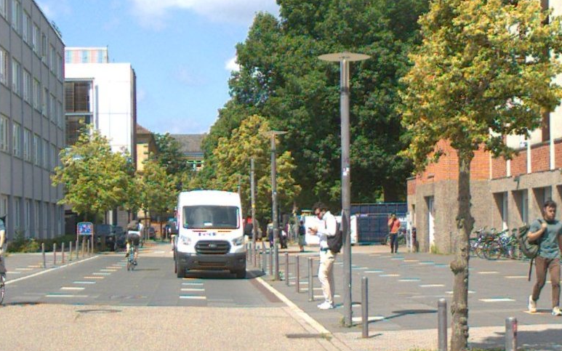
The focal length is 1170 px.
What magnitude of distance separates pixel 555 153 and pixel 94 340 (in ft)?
101

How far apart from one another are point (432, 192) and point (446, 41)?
137 ft

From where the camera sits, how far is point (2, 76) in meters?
65.6

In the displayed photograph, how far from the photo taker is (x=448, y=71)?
12405 millimetres

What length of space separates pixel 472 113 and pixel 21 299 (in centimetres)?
1186

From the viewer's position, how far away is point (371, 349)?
1406 centimetres

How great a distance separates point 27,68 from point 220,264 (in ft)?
150

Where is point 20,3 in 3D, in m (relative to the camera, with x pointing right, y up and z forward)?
(-16.21, 10.25, 72.43)

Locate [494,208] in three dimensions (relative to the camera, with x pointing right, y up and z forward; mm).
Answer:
(9206, -1357, 51658)

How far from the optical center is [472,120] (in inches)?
491

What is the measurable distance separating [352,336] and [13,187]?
179 feet

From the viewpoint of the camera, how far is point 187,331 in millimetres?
15945

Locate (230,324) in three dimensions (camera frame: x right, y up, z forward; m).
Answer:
(-0.75, -2.10, 17.26)

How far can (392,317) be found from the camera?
59.2 feet

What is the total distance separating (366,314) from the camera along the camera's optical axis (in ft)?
61.9

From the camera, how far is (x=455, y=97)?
1294cm

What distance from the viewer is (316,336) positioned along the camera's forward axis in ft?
51.4
